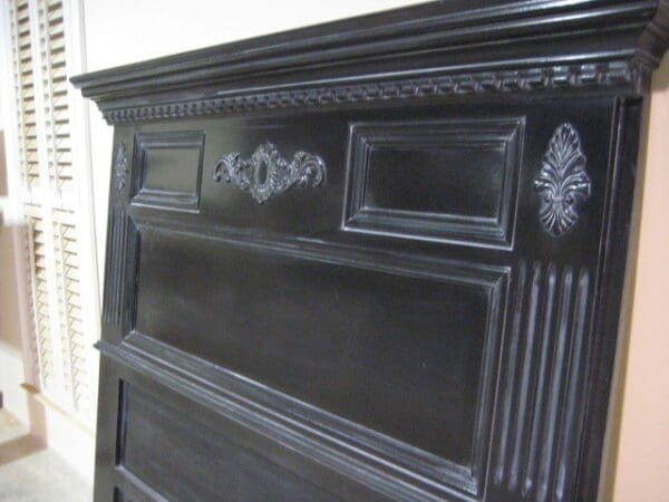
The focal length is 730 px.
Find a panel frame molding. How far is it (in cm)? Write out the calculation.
Pixel: (424, 219)
Edge pixels: (346, 181), (520, 179)
Span in the image = √((520 − 346)² + (181 − 179)²) = 174 px
Physical span ≈ 30.4 cm
Distance = focal length × physical span / span in the image = 730 × 30.4 / 174 = 127.5 cm
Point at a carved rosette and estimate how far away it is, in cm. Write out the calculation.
Pixel: (562, 181)
Edge pixels: (558, 235), (568, 124)
Span in the image = √((568 − 558)² + (235 − 124)²) = 111 px
Physical span ≈ 17.4 cm
Distance = focal length × physical span / span in the image = 730 × 17.4 / 111 = 114.4 cm
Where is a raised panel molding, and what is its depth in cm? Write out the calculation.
Pixel: (427, 175)
Edge pixels: (347, 180), (519, 177)
Span in the image = √((519 − 347)² + (180 − 177)²) = 172 px
Physical span ≈ 30.0 cm
Distance = focal length × physical span / span in the image = 730 × 30.0 / 172 = 127.3 cm
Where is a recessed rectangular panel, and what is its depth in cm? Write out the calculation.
Pixel: (337, 332)
Edge pixels: (139, 269), (487, 376)
Span in the image = √((487 − 139)² + (376 − 269)²) = 364 px
Physical span ≈ 71.3 cm
Distance = focal length × physical span / span in the image = 730 × 71.3 / 364 = 143.0 cm
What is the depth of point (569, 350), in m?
1.13
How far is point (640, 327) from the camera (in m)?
1.20
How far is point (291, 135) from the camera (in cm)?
150.3
